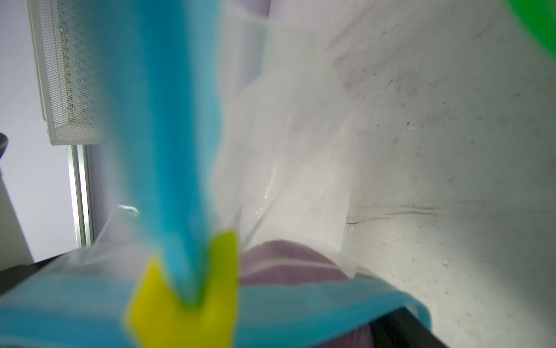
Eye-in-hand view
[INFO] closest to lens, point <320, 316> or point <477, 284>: point <320, 316>
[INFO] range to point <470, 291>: 10.7 cm
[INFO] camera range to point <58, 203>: 46.6 cm
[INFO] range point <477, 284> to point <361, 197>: 8.7 cm
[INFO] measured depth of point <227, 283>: 7.3 cm
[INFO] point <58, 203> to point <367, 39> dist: 69.6 cm
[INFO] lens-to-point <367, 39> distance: 18.5 cm
